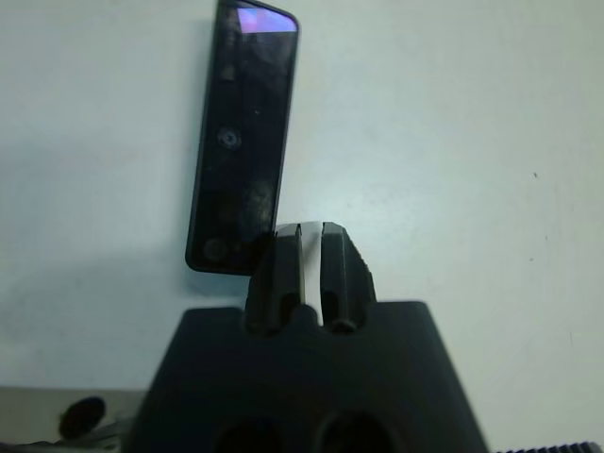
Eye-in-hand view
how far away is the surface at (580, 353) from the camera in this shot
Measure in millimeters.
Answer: 194 millimeters
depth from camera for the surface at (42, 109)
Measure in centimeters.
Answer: 9.0 centimeters
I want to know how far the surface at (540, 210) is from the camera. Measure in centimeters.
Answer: 16.7 centimeters
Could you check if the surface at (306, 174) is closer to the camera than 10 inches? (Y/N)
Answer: Y
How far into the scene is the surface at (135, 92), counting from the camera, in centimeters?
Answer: 9.8 centimeters
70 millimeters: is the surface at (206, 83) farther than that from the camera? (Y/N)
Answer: Y
